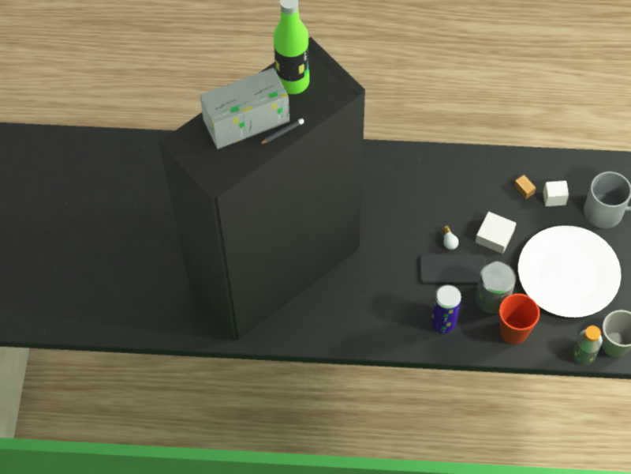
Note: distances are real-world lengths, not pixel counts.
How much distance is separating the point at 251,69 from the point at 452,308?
67.00 inches

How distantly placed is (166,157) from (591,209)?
1.03 m

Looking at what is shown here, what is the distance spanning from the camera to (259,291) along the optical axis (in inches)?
109.82

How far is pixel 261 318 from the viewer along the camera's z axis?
114.33 inches

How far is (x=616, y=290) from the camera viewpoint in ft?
9.58

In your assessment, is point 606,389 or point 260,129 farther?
point 606,389

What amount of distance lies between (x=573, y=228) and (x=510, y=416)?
0.90 metres

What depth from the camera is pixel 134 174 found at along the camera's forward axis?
3.10m

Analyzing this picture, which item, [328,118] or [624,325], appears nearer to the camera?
[328,118]

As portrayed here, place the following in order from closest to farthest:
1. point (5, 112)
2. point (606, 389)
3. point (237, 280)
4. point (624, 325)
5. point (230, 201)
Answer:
point (230, 201), point (237, 280), point (624, 325), point (606, 389), point (5, 112)

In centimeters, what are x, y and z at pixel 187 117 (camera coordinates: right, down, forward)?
(-39.5, -36.8, 419.7)

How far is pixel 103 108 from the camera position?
4.22 meters

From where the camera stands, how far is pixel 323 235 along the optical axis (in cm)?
281.1

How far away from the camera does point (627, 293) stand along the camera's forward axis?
9.653 feet

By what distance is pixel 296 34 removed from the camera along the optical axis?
232.2cm

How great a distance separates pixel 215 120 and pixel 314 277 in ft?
2.26

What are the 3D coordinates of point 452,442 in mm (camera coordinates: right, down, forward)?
(371, 557, 3697)
